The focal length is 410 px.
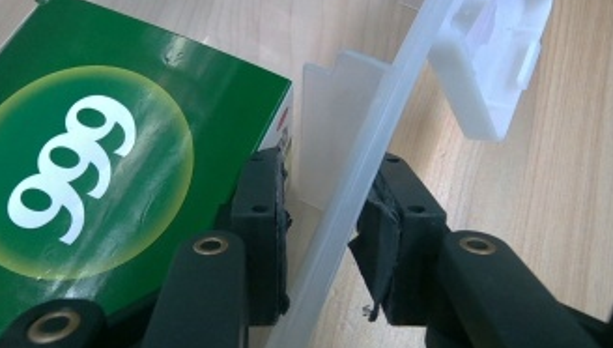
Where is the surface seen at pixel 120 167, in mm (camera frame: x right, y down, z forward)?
(-44, -2, 95)

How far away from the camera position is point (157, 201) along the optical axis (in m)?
0.093

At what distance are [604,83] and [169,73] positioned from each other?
0.213 meters

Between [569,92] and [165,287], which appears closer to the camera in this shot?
[165,287]

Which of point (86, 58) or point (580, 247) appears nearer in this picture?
point (86, 58)

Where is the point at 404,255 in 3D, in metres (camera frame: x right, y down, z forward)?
(0.019, 0.016, 0.079)

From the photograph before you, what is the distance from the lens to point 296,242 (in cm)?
16.8

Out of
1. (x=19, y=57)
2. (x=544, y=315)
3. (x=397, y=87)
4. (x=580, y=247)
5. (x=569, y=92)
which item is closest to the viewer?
(x=544, y=315)

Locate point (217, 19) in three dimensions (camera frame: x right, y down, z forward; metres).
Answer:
(-0.046, -0.079, 0.212)

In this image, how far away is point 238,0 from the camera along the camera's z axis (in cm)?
21.7

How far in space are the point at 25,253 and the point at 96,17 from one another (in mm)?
65

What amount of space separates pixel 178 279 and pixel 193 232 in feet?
0.093

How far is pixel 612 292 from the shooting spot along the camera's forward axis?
0.169m

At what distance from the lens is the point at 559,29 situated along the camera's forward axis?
0.220 metres

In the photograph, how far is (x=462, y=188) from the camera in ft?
0.601

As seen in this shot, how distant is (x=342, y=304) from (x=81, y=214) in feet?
0.347

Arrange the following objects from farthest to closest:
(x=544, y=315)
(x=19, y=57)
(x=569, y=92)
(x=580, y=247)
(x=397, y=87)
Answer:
(x=569, y=92) > (x=580, y=247) > (x=19, y=57) > (x=397, y=87) > (x=544, y=315)

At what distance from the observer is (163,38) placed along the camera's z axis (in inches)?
4.30

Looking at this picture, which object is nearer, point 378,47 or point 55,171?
point 55,171

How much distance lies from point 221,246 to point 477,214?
140 mm

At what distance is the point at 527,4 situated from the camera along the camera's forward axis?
0.152m

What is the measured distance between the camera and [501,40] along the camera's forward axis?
143 millimetres

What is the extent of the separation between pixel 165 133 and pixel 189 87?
1.4 centimetres
